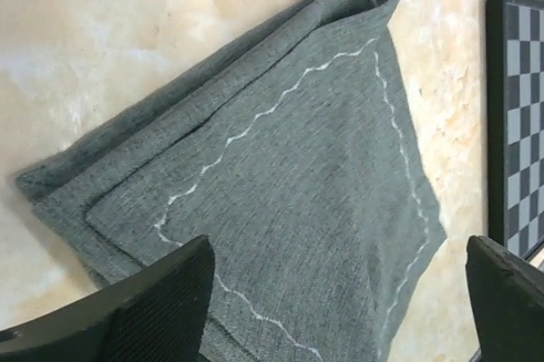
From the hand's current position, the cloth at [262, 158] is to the left.
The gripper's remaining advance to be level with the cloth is 10 centimetres.
